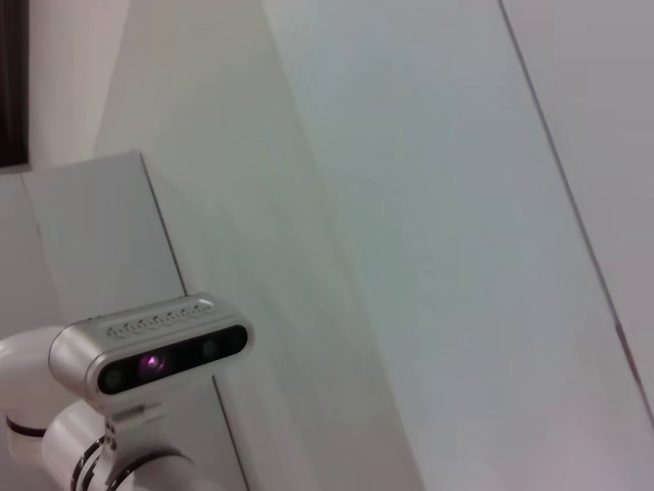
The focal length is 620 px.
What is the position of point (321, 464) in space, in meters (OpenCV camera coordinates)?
(-0.027, 0.475, 1.356)

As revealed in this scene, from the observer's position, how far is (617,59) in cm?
41.7

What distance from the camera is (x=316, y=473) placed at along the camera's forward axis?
1.387 m

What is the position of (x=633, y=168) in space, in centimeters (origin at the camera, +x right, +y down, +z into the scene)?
(20.4, -5.4, 42.5)

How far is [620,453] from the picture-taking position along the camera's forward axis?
0.504m

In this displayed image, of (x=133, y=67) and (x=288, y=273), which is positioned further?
(x=133, y=67)

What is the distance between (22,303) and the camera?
1.770 metres

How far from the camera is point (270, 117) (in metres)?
1.211

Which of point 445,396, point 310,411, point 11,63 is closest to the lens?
point 445,396

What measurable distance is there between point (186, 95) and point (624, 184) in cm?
131.1

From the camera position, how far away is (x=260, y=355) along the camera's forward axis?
5.006 feet

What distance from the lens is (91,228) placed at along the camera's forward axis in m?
1.891

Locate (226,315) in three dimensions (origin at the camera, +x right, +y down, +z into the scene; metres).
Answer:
(-0.052, 0.033, 0.299)

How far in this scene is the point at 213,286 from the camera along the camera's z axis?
1.717 meters

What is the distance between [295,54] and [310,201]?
0.398 m

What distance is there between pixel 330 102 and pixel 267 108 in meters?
0.504

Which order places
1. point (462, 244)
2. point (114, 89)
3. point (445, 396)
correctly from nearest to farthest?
point (462, 244), point (445, 396), point (114, 89)

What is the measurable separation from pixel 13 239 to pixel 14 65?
226.5 centimetres

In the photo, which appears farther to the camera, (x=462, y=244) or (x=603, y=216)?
(x=462, y=244)

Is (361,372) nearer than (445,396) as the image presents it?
No

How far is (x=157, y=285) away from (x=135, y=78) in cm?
63.1

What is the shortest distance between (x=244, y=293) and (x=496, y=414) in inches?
37.79

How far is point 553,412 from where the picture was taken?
564mm
